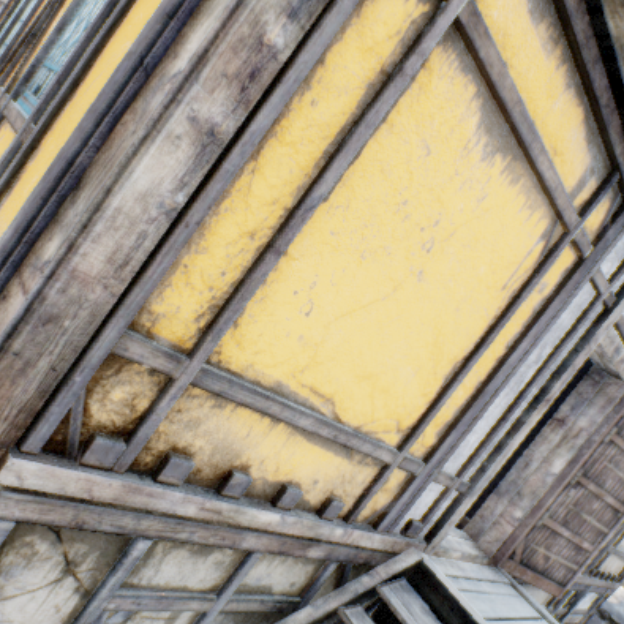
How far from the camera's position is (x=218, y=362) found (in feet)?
6.93

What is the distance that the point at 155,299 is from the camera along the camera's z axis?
1794 millimetres

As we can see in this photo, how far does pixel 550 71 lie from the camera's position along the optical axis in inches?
97.2

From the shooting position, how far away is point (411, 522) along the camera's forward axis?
12.6 ft

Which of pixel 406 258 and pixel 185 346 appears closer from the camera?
pixel 185 346

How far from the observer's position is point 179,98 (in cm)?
151

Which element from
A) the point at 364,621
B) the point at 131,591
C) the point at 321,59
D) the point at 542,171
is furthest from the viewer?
the point at 364,621

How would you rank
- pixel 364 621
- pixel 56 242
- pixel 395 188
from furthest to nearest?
pixel 364 621 → pixel 395 188 → pixel 56 242

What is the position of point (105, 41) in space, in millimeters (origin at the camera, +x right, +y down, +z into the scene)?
(-887, -1155, 2014)

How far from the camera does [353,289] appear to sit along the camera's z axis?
93.8 inches

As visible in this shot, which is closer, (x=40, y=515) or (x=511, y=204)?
(x=40, y=515)

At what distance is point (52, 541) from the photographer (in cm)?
199

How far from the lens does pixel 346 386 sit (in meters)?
2.70

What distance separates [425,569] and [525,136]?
2931mm

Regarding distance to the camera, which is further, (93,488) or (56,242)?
(93,488)

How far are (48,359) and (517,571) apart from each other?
5.13 m

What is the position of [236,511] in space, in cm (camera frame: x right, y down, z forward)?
(-39, 99, 256)

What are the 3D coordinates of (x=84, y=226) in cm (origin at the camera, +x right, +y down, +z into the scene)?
(-73, -27, 152)

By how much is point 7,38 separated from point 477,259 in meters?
4.52

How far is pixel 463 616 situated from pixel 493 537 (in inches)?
71.3

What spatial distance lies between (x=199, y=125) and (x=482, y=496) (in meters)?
5.62

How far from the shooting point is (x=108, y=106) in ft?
5.28

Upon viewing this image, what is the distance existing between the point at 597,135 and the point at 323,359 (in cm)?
200
